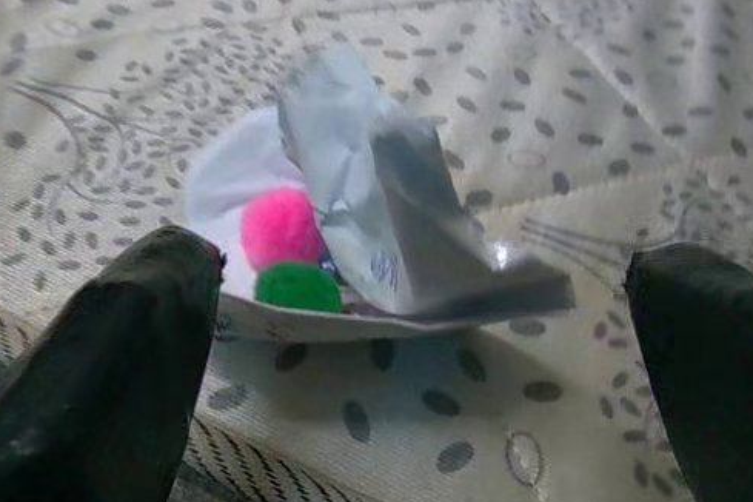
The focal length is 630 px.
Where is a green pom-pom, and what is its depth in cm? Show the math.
Location: (294, 285)
Endpoints: (255, 280), (339, 290)
Size in pixels = √((339 - 255)² + (290 - 280)²) = 85 px
True size ≈ 2.0 cm
Distance from the camera = focal length × true size / size in pixels = 630 × 2.0 / 85 = 14.8 cm
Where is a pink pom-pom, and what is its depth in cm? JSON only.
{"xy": [281, 231], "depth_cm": 15.0}
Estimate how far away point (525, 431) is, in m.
0.136
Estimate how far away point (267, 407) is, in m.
0.134
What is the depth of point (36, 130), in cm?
17.7
